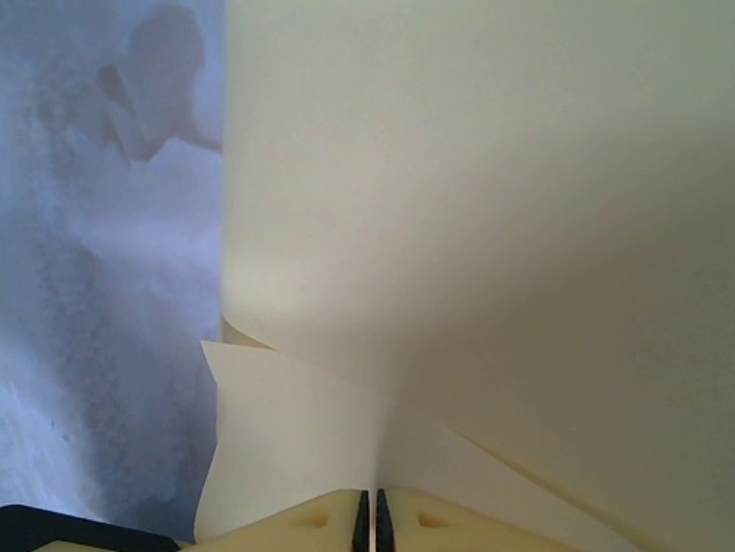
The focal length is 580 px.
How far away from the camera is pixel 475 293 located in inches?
2.89

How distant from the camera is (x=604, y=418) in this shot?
6.5 cm

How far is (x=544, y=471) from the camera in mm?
71

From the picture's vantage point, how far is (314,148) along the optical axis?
88 mm

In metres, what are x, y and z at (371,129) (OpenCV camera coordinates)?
(0.001, -0.020, 0.080)

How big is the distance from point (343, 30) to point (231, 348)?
0.062 m

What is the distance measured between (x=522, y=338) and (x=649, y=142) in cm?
2.6

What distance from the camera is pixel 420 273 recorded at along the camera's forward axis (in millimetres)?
78

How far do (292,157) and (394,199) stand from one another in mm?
21

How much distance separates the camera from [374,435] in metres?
0.090

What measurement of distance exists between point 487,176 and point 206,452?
0.092 metres

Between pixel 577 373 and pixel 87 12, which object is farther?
pixel 87 12

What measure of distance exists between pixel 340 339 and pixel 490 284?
29mm

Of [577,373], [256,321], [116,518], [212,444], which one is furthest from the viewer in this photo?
[116,518]

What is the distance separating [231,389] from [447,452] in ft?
0.168

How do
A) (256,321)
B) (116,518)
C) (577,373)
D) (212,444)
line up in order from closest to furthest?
(577,373), (256,321), (212,444), (116,518)

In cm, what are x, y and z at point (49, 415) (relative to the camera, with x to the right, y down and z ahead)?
(-10.7, 4.7, 19.4)

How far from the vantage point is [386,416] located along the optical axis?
0.088 m

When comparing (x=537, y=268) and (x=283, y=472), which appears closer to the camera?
(x=537, y=268)

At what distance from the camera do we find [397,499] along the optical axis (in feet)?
0.271

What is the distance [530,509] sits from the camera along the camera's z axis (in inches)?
2.90

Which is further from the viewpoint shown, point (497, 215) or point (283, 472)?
point (283, 472)

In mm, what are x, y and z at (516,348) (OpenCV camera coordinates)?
(18, 9, 71)
